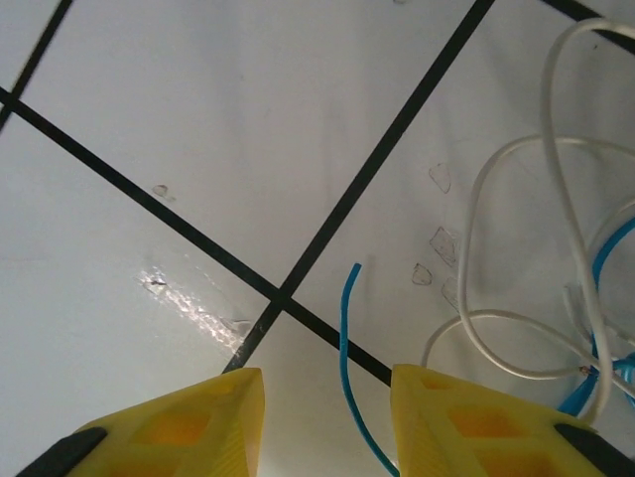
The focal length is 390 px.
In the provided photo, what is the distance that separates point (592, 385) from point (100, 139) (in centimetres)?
14.6

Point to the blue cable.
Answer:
(343, 338)

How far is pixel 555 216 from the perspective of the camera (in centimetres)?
9.6

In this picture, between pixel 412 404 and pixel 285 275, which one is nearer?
pixel 412 404

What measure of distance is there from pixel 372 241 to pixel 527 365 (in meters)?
0.049

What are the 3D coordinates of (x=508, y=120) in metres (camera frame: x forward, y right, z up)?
(0.096, 0.047, 0.030)

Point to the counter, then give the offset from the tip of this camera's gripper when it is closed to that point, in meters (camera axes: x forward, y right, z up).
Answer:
(198, 119), offset (0.015, -0.035, 0.068)

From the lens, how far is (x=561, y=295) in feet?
0.315

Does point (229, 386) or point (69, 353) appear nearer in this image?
point (229, 386)

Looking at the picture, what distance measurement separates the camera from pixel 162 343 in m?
0.111

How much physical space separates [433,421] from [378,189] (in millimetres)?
57

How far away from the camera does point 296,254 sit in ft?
0.344

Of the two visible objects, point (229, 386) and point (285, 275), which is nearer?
point (229, 386)

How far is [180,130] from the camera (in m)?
0.108

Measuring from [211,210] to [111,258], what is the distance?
0.110 ft

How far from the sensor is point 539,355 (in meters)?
0.097

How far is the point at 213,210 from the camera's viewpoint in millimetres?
108

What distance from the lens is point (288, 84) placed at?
0.104m

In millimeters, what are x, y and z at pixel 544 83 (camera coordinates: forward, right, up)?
(95, 56, 39)
